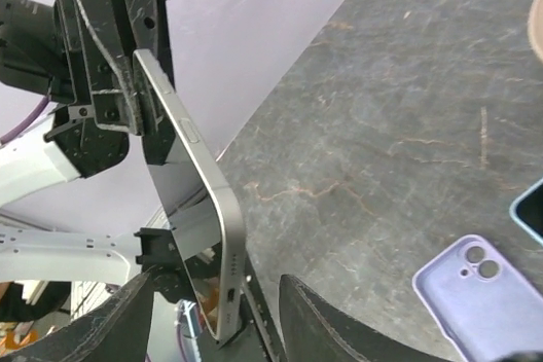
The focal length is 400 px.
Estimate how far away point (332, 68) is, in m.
0.606
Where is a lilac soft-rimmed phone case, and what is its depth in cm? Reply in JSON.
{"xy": [486, 309], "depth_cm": 33.3}
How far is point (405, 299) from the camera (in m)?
0.394
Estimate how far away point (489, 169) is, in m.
0.374
